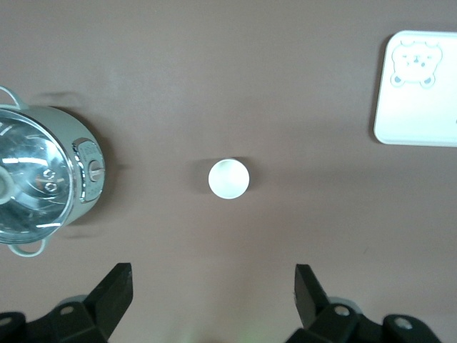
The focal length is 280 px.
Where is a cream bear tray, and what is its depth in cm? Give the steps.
Location: (416, 112)
Edge pixels: (415, 144), (419, 31)
Size in pixels = √((419 − 415)² + (144 − 31)²) = 113 px
Actual size ≈ 22.7 cm
Depth = focal length × actual size / size in pixels = 280 × 22.7 / 113 = 56.2 cm
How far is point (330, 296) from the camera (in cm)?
68.3
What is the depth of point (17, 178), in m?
0.533
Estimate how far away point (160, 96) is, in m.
0.572
